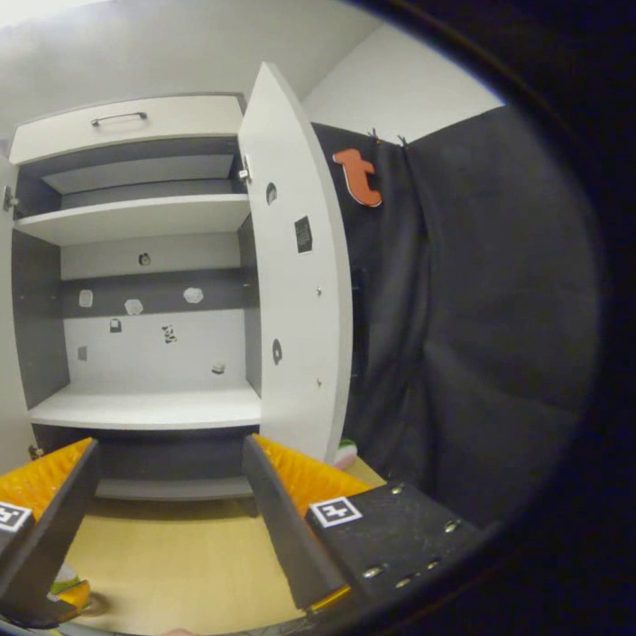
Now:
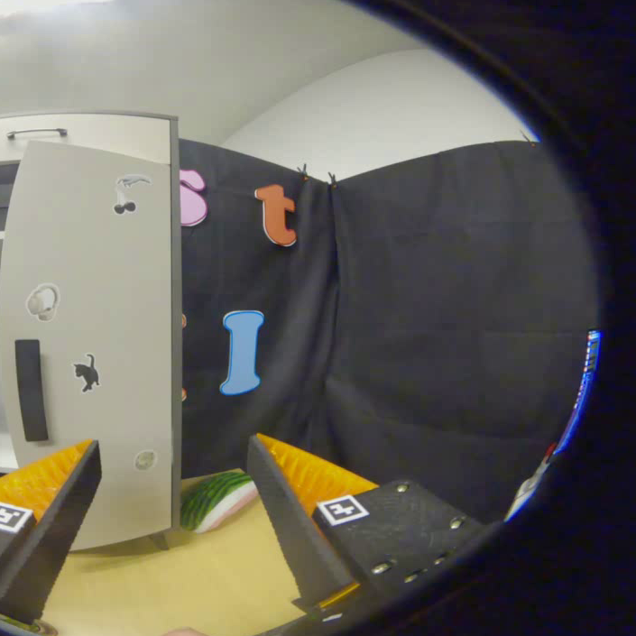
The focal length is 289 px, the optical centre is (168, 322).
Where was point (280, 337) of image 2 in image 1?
[379, 297]
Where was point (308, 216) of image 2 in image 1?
[388, 177]
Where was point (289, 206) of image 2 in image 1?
[368, 168]
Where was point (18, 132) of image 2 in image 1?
[101, 119]
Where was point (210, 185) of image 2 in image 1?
hidden
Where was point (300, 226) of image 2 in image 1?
[383, 187]
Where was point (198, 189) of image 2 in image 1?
hidden
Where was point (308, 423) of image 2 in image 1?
[407, 388]
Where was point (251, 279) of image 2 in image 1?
hidden
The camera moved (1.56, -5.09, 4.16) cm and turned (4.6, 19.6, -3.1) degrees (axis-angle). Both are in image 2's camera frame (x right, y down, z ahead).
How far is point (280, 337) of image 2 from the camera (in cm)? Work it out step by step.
Match in image 1: (379, 297)
Lens distortion: too large to triangulate
Depth ≈ 101.4 cm
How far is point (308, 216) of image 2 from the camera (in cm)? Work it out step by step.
Match in image 1: (388, 177)
Lens distortion: too large to triangulate
Depth ≈ 103.0 cm
